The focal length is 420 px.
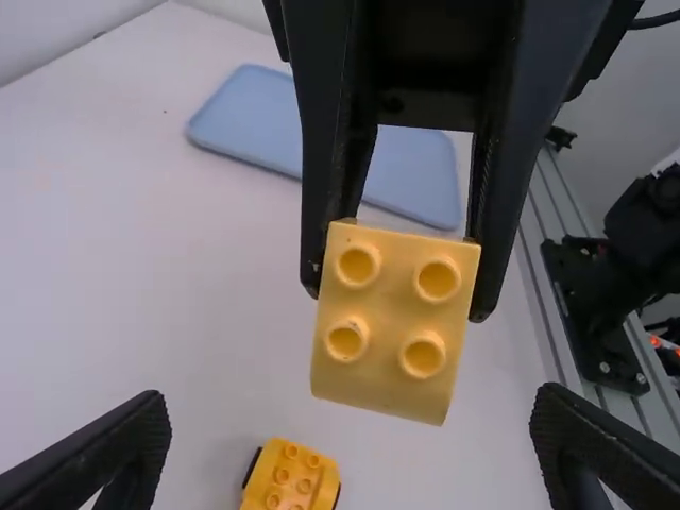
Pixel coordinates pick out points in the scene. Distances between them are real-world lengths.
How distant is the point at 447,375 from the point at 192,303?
1.046 feet

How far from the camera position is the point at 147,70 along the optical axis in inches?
23.46

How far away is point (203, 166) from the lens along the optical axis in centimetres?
49.0

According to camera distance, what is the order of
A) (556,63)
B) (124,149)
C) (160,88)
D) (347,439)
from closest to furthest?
(556,63)
(347,439)
(124,149)
(160,88)

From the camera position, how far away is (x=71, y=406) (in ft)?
0.91

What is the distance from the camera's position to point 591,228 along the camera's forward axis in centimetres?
64.0

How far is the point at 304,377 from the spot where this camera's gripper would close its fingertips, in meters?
0.26

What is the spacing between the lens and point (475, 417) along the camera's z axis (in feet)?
1.23

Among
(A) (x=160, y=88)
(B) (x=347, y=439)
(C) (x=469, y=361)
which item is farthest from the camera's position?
(A) (x=160, y=88)

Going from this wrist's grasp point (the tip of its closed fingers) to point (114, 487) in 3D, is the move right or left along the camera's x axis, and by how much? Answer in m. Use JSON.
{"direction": "left", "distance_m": 0.046}

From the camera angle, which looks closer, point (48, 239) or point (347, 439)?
point (347, 439)

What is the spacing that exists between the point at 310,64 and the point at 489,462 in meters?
0.36

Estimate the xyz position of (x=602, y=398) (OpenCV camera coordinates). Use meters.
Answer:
(0.257, 0.141, 0.415)

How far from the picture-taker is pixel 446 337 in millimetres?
82

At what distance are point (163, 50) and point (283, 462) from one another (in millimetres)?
650

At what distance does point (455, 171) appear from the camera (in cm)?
64.6

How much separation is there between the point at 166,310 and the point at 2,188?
201 mm

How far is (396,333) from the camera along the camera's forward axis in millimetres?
83

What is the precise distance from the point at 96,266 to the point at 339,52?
34.8cm

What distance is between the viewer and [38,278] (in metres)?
0.33

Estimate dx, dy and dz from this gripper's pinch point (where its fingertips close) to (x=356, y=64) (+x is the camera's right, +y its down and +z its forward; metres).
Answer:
(0.001, -0.080, 0.001)

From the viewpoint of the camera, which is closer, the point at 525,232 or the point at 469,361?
the point at 469,361

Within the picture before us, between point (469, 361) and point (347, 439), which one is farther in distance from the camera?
point (469, 361)

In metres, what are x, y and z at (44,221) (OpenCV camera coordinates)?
(-0.274, -0.034, 0.369)

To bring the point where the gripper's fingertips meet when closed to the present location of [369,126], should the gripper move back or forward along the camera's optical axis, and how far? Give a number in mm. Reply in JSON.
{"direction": "forward", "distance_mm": 35}

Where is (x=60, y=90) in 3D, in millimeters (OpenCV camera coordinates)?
(-354, -206, 503)

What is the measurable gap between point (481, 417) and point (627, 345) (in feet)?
0.68
